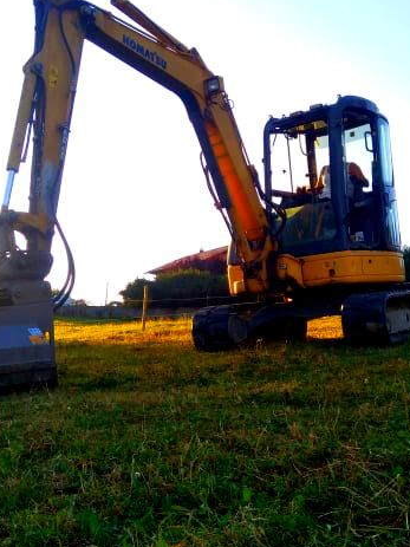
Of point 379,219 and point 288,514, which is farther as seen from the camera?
point 379,219

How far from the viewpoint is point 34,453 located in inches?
150

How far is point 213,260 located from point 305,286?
2928cm

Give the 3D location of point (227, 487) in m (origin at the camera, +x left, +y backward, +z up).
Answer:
(-0.10, -2.95, -0.97)

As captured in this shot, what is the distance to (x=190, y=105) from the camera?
9.67m

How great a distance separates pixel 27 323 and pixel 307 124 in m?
5.21

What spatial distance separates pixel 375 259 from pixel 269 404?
16.1 feet

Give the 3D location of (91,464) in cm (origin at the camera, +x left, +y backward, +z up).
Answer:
(61, -344, -103)

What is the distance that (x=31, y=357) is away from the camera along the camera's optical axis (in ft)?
21.6

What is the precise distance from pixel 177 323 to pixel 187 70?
10489 mm

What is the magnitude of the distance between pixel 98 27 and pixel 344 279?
4684 mm

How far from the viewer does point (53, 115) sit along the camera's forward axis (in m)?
7.50

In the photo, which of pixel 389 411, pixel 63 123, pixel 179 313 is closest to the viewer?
pixel 389 411

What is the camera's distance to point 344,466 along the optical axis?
121 inches

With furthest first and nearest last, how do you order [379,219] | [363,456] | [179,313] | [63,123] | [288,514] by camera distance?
[179,313] → [379,219] → [63,123] → [363,456] → [288,514]

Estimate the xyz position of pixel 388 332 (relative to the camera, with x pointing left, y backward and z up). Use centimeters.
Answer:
(-232, -829, -74)

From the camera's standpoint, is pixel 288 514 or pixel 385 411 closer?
pixel 288 514

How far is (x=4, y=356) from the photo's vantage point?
20.9 feet

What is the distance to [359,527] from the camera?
8.20 feet

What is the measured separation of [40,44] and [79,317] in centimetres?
2414

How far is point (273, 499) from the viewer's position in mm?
2830

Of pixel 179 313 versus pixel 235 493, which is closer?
pixel 235 493

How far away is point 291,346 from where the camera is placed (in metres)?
9.03
